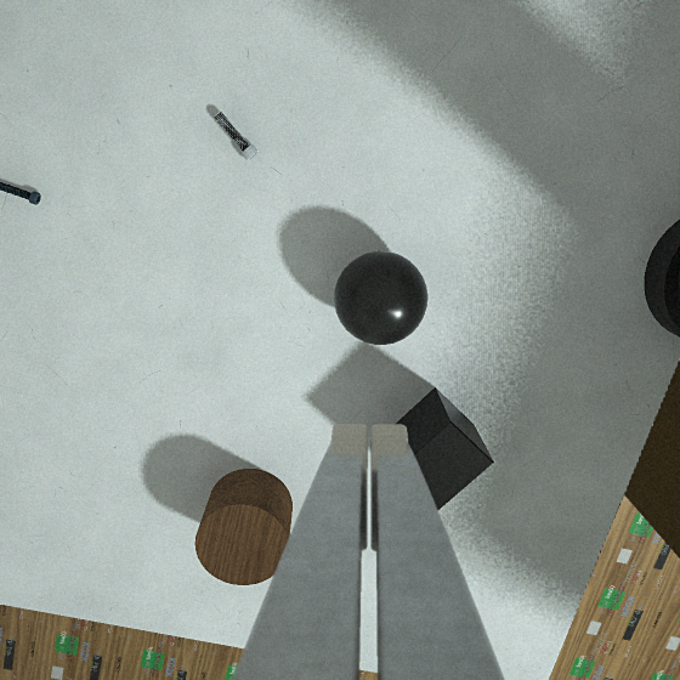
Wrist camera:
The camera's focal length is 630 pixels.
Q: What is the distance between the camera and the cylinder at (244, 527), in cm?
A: 40.2 cm.
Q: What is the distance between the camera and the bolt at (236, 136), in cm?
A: 37.4 cm.
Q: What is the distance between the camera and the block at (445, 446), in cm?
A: 37.7 cm.
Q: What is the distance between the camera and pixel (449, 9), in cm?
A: 36.3 cm.
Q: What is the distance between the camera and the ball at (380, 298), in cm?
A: 35.3 cm.
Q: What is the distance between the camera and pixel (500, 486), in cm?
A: 45.1 cm.
